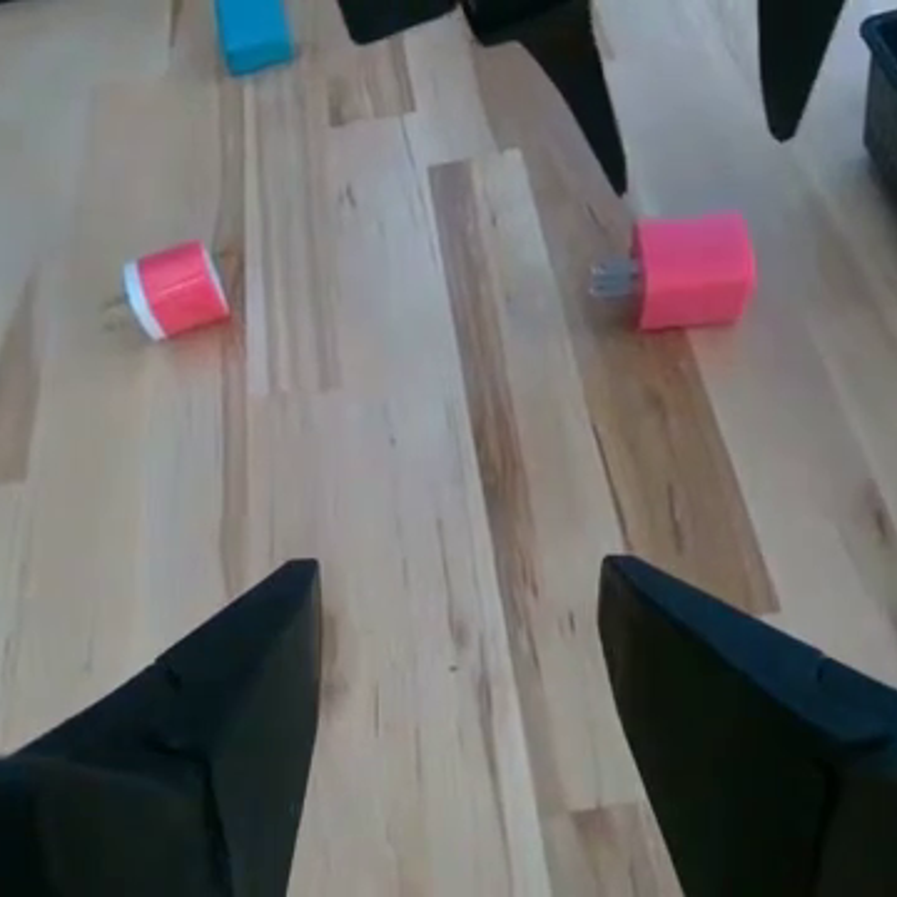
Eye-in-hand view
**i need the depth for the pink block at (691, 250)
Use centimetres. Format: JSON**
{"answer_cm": 29.2}

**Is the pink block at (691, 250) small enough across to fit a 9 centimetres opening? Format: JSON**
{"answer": true}

